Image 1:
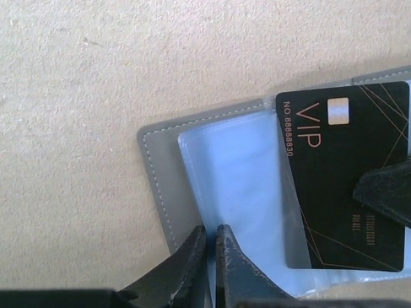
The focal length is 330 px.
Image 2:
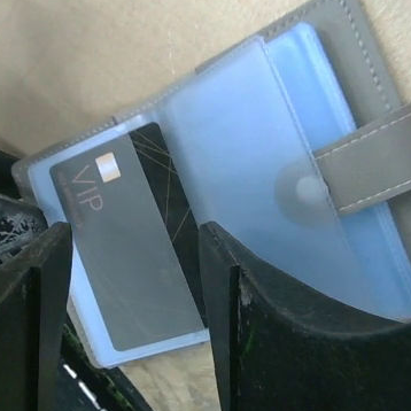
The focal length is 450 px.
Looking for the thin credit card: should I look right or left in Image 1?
right
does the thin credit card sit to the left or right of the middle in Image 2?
left
